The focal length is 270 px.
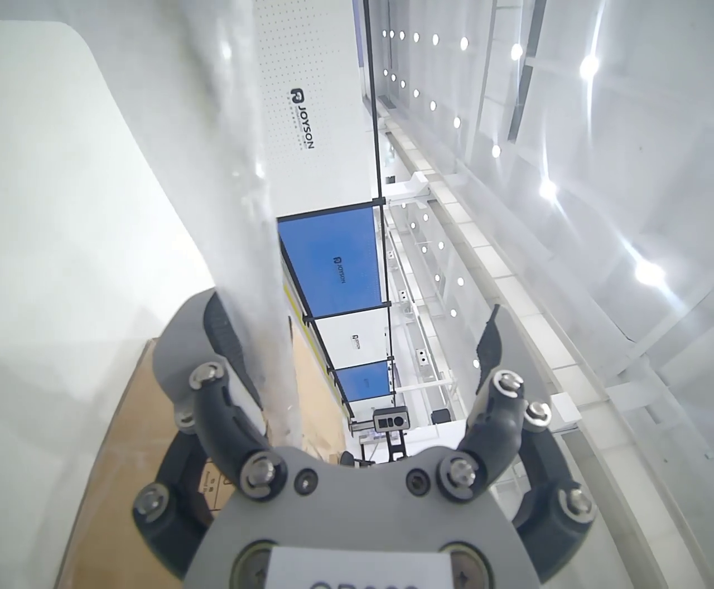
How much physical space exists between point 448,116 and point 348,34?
6.795 metres

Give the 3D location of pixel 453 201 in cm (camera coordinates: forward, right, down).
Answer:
(750.3, 257.2, -264.5)

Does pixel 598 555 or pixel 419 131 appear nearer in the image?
pixel 598 555

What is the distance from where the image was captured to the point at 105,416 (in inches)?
8.78

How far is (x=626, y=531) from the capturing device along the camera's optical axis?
12.326ft

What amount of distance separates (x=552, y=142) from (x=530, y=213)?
141.5cm

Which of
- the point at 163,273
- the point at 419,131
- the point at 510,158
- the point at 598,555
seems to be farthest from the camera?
the point at 419,131

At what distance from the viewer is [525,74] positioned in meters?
4.897

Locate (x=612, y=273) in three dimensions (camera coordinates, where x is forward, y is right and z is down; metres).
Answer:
(4.310, 4.228, -0.374)

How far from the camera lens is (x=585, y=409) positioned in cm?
489.6

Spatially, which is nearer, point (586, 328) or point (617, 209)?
point (617, 209)

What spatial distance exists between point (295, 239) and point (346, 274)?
2.265 ft

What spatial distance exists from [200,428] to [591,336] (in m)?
6.594

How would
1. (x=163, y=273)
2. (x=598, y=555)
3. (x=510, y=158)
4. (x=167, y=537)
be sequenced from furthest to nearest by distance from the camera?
(x=510, y=158)
(x=598, y=555)
(x=163, y=273)
(x=167, y=537)

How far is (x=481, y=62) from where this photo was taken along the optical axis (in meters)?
5.560

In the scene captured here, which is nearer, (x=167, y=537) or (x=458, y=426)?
(x=167, y=537)

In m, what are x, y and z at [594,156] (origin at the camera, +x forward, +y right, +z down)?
(4.218, 3.895, -2.340)

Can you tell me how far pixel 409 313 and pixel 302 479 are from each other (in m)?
8.442

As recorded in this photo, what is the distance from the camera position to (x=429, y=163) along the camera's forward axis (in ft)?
26.189

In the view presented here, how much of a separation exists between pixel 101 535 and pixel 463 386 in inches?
326.18

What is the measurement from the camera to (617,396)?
448.7 centimetres

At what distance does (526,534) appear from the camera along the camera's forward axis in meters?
0.063

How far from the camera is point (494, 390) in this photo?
0.080 meters
